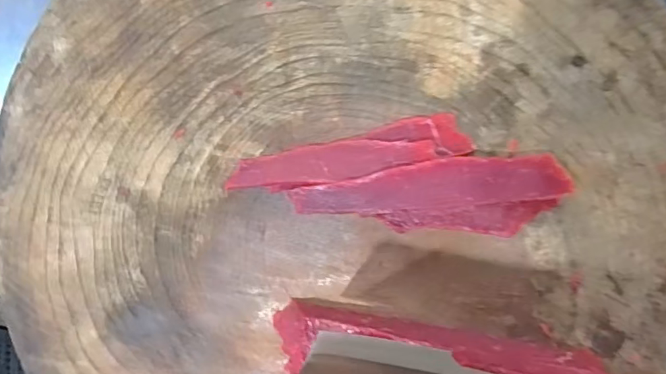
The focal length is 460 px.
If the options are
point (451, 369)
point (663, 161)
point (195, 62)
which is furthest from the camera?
point (195, 62)

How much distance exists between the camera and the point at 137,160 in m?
0.27

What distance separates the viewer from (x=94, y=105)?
275mm

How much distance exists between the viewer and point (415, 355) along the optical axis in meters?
0.22

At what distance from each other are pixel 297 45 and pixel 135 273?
16.5cm

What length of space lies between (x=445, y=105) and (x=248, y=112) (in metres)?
0.11

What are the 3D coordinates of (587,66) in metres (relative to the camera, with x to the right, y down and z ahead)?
(0.129, -0.061, 0.234)

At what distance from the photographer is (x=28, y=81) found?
28.0 cm

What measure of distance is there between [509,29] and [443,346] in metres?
0.17

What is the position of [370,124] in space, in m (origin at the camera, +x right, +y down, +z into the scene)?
(0.021, -0.034, 0.253)

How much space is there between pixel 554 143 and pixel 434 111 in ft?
0.21

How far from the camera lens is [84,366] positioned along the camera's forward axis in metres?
0.28

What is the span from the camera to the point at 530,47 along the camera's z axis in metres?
0.24

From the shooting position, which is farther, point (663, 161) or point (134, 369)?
point (134, 369)

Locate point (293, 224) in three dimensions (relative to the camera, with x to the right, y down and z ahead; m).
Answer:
(-0.022, 0.021, 0.261)

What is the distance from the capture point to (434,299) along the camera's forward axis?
253mm

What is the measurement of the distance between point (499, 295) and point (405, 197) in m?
0.07

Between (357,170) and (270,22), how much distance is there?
0.320ft

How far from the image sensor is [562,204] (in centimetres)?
24.0

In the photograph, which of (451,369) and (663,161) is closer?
(451,369)

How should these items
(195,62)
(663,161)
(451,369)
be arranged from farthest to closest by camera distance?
(195,62) > (663,161) > (451,369)

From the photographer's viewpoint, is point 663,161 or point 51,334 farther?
point 51,334

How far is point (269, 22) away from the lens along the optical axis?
25.9cm
